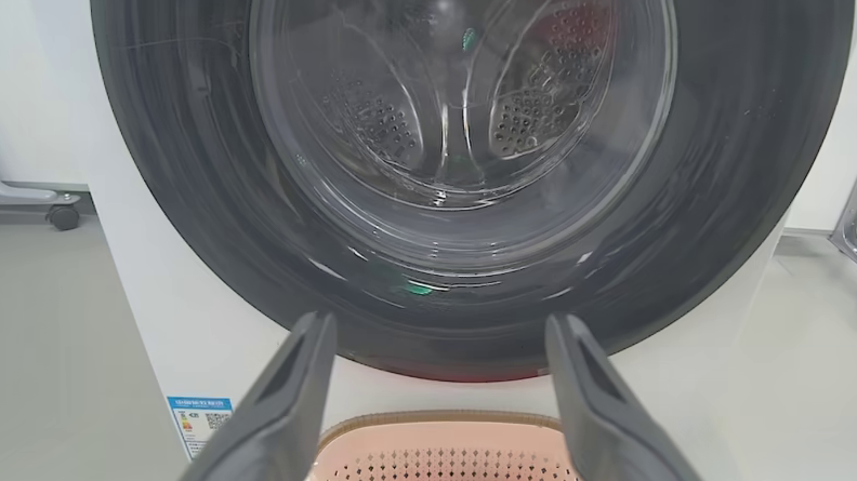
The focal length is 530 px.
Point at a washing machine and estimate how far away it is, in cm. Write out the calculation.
Position in the image: (448, 82)
Endpoints: (84, 158), (814, 158)
Size in the image = 814 - 84 = 730 px
Actual size ~ 52.6 cm
Depth = focal length * actual size / size in the image = 530 * 52.6 / 730 = 38.2 cm
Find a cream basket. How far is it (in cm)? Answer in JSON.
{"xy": [444, 453], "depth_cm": 54.1}
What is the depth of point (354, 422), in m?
0.51
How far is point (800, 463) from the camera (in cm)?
68.4
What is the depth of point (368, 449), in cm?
52.4
